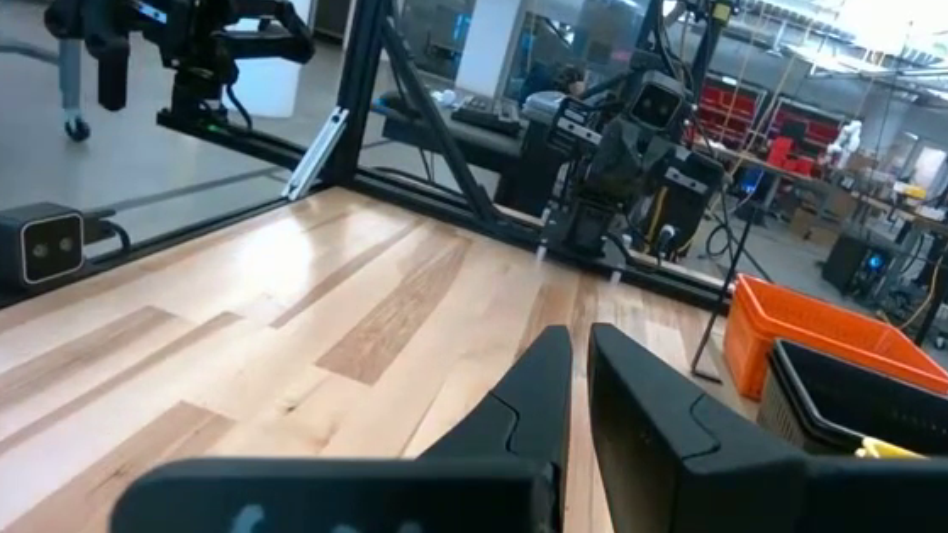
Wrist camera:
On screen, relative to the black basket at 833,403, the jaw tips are higher.
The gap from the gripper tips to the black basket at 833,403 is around 37.5cm.
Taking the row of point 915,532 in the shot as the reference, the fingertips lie above it.
